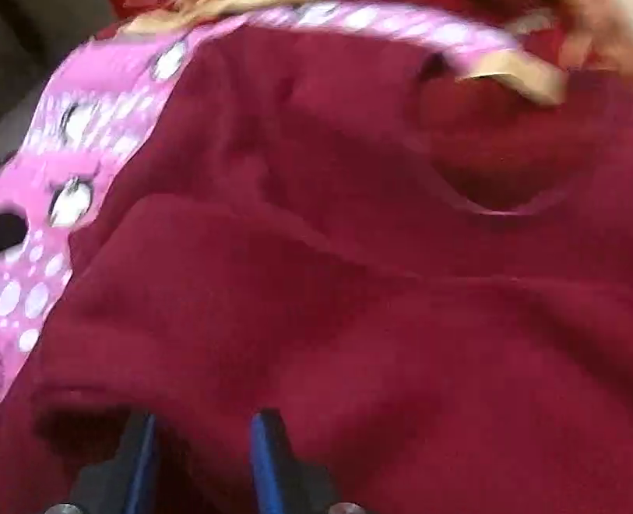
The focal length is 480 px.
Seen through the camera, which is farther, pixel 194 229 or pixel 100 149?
pixel 100 149

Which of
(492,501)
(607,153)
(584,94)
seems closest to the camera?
(492,501)

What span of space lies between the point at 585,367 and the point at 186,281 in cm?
14.4

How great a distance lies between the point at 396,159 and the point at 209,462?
143mm

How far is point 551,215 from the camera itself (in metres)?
0.176

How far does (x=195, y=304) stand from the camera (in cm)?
15.8

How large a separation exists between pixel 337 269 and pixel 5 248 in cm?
13.3

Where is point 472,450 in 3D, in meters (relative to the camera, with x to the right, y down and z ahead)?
(0.052, 0.058, 0.137)

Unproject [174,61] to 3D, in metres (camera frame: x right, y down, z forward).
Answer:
(-0.095, -0.144, 0.315)

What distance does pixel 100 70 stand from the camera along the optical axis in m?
0.360

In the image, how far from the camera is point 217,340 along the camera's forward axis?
0.152 meters

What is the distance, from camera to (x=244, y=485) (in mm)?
122

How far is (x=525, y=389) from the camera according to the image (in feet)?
0.482

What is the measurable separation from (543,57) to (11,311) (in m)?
0.339

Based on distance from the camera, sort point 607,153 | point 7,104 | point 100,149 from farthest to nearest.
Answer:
point 7,104, point 100,149, point 607,153

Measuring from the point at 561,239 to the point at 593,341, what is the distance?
4.3 centimetres

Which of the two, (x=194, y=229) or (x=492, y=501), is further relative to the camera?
(x=194, y=229)

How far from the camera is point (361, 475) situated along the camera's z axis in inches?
5.30

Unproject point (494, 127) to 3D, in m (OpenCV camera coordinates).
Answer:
(0.081, -0.057, 0.198)

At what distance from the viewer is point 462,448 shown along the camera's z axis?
138mm

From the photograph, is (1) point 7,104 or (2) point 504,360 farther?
(1) point 7,104

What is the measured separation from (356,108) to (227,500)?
174 millimetres

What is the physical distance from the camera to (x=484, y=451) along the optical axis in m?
0.136
